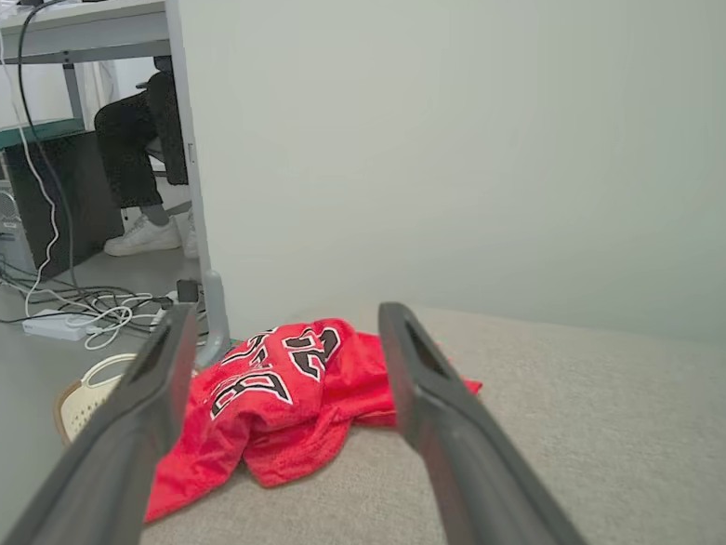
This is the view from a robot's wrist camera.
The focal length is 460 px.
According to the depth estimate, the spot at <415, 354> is 9 cm from the camera.
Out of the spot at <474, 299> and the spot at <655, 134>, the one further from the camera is the spot at <474, 299>.
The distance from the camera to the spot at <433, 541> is 26 cm.
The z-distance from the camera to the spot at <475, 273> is 81 cm.
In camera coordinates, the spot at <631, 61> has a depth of 65 cm.
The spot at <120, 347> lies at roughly 108 cm from the camera.
